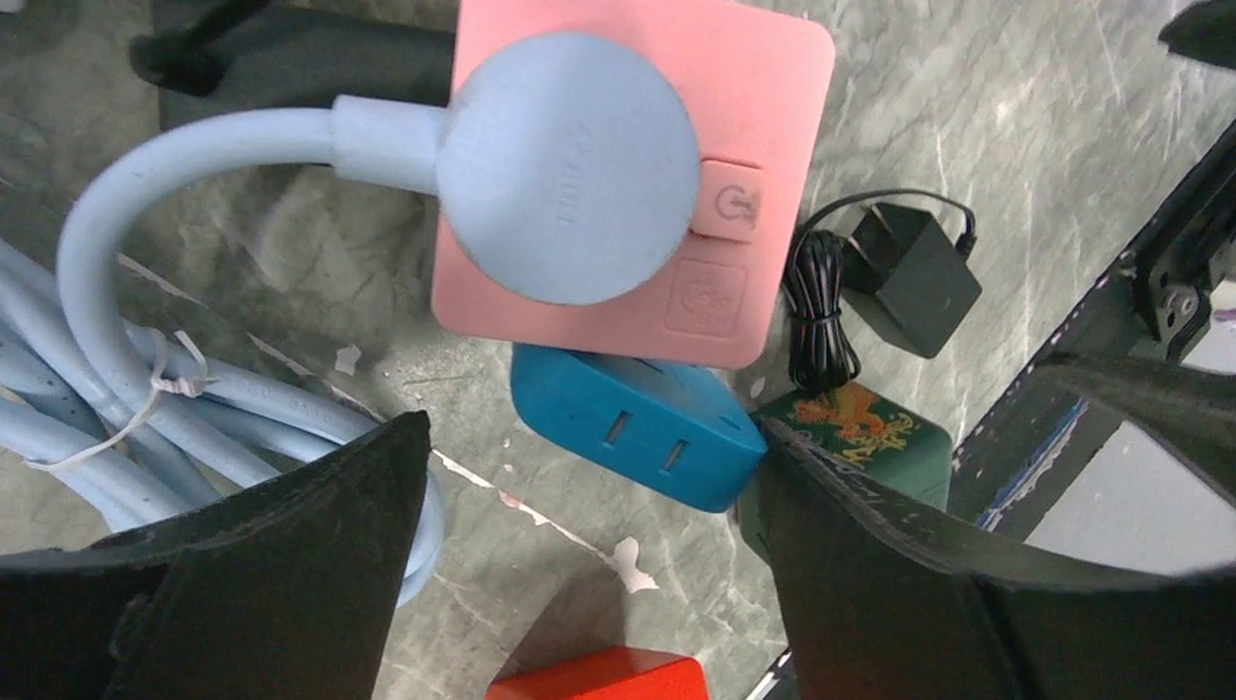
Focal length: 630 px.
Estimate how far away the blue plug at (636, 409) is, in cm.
12.0
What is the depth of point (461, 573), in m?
0.206
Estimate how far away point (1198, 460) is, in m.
0.145
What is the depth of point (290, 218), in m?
0.148
